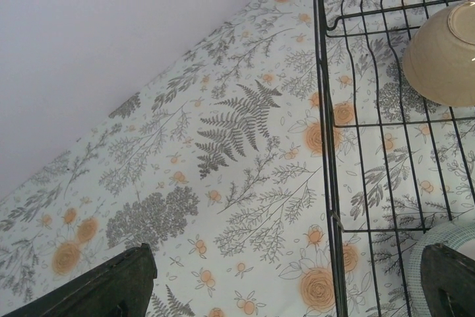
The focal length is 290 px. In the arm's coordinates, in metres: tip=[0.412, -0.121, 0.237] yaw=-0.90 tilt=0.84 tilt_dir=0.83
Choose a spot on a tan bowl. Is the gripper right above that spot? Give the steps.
Tan bowl: pixel (462, 55)
Going straight down, the gripper lands at: (324, 271)
Offset right in the image ≈ 0.148 m
Offset up in the image ≈ 0.189 m
Image right, in the arm's axes = (cos(yaw), sin(yaw)) = (cos(-0.90), sin(-0.90)) = (0.622, -0.783)
Image up, in the arm's axes = (-sin(yaw), cos(yaw)) = (0.783, 0.622)
Move = offset right × image right + offset up × image up = 0.148 × (0.622, -0.783) + 0.189 × (0.783, 0.622) = (0.240, 0.002) m
New position = tip + move = (0.412, -0.121) + (0.240, 0.002) = (0.652, -0.119) m
Length of the move = √(0.240² + 0.002²) = 0.240 m
Lined up (within 0.02 m)? 0.240 ≥ 0.02, so no
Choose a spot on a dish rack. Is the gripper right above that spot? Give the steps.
Dish rack: pixel (365, 29)
Going straight down, the gripper lands at: (324, 271)
Offset right in the image ≈ 0.080 m
Offset up in the image ≈ 0.316 m
Image right, in the arm's axes = (cos(yaw), sin(yaw)) = (cos(-0.90), sin(-0.90)) = (0.622, -0.783)
Image up, in the arm's axes = (-sin(yaw), cos(yaw)) = (0.783, 0.622)
Move = offset right × image right + offset up × image up = 0.080 × (0.622, -0.783) + 0.316 × (0.783, 0.622) = (0.297, 0.134) m
New position = tip + move = (0.412, -0.121) + (0.297, 0.134) = (0.709, 0.013) m
Length of the move = √(0.297² + 0.134²) = 0.326 m
Lined up (within 0.02 m)? 0.326 ≥ 0.02, so no
